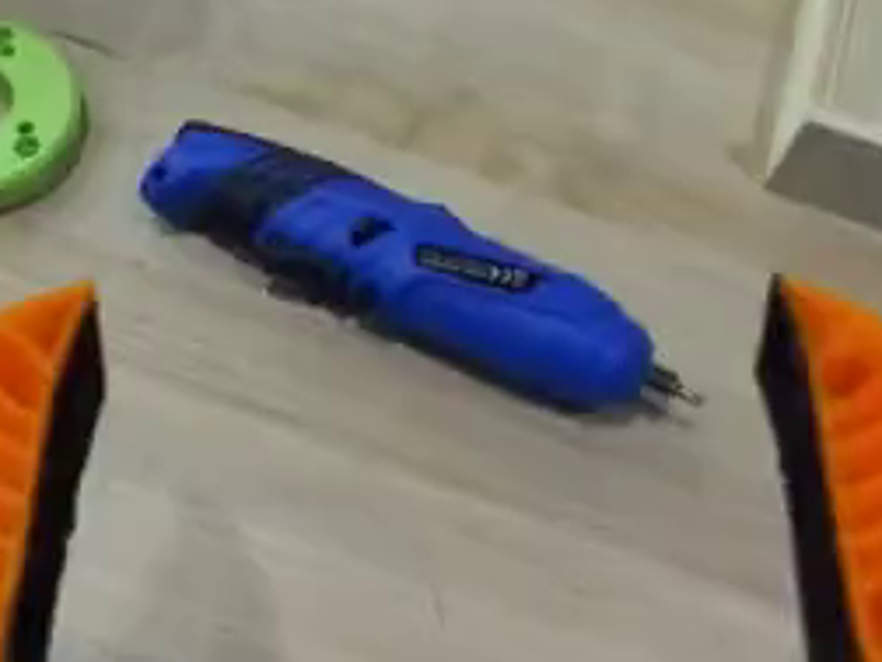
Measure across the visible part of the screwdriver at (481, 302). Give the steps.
Physical span ≈ 22.2 cm
Opposite edges: (154, 158), (682, 390)
Span in the image = sqrt((682 - 154)^2 + (390 - 158)^2) = 577 px
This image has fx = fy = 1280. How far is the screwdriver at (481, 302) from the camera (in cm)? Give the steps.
Depth = focal length * physical span / span in the image = 1280 * 22.2 / 577 = 49.2 cm
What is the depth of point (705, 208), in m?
0.552
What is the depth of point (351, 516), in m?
0.463
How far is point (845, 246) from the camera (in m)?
0.550
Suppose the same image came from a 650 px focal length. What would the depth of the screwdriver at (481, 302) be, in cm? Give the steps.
Depth = focal length * physical span / span in the image = 650 * 22.2 / 577 = 25.0 cm
